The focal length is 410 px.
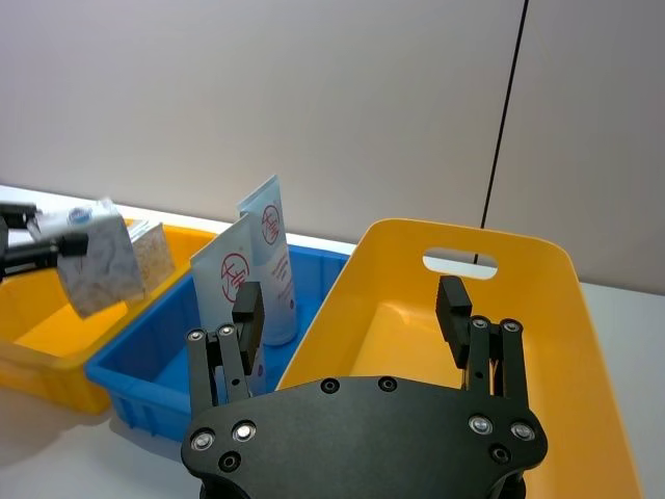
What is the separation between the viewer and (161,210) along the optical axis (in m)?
0.732

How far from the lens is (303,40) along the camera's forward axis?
51.5 centimetres

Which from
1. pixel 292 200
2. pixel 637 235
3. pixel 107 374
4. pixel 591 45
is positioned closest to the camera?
pixel 107 374

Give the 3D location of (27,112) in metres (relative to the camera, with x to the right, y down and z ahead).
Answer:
(-0.539, -0.237, 0.709)

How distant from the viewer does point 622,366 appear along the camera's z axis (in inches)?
16.95

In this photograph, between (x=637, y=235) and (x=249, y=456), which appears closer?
(x=249, y=456)

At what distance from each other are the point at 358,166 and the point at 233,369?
0.474 meters

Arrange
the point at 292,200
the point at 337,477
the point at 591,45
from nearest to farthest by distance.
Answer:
the point at 337,477, the point at 591,45, the point at 292,200

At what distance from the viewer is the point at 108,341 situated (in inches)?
13.72

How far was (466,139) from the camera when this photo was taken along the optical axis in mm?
519

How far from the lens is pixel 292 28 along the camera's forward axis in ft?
1.679

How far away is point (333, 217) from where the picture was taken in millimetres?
639

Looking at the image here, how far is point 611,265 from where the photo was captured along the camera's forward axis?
547 millimetres

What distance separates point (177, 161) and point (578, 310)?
603mm

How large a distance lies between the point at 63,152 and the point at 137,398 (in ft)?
2.018

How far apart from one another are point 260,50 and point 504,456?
55.7 cm

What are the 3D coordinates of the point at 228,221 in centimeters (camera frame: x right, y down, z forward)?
(-18.3, -4.5, 70.3)

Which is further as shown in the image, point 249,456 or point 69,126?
point 69,126

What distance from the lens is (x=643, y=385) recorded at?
410 mm

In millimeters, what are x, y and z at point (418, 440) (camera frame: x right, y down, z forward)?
(22, 50, 105)

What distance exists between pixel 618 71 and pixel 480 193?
19.7 cm

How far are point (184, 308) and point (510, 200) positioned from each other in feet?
1.407

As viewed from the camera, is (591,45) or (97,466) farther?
(591,45)
